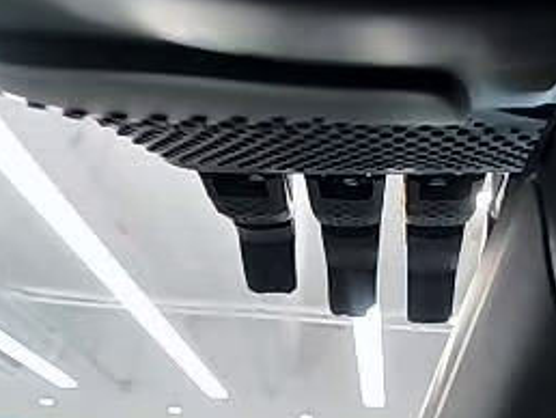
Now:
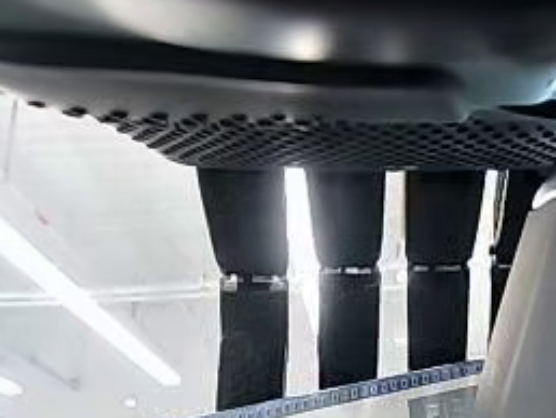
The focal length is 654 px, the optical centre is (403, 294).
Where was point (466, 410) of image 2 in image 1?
out of view
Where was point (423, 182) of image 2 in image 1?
on the gripper
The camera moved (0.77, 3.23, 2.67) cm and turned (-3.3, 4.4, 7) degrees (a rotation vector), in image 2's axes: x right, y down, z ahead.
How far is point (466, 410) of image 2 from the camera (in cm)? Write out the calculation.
Match in image 1: out of view, so can't triangulate
Depth by eye ~ 12.8 cm
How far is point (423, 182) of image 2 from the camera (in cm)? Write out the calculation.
Match in image 1: it moves with the camera, so can't triangulate
Depth by eye ~ 13.3 cm
